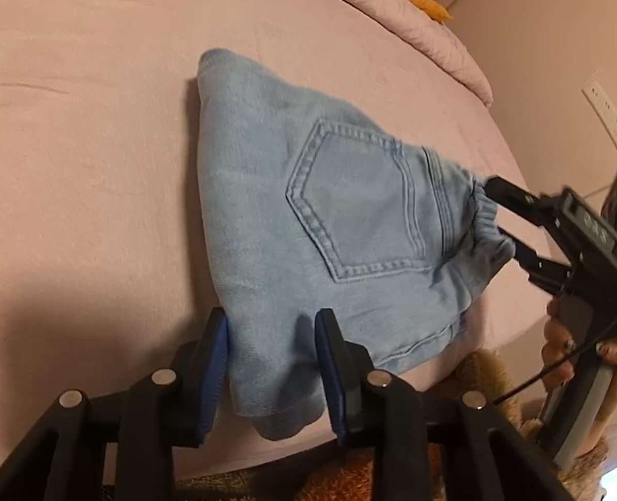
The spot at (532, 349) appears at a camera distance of 924 mm.
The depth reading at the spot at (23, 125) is 100 mm.
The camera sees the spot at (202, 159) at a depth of 136 mm.
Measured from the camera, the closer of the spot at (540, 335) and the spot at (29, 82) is the spot at (29, 82).
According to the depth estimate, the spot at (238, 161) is 136 mm from the camera.
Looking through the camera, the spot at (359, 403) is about 74 mm away.
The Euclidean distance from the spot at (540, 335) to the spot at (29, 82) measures 1353 mm.
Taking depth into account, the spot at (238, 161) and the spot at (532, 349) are 1245 mm apart.
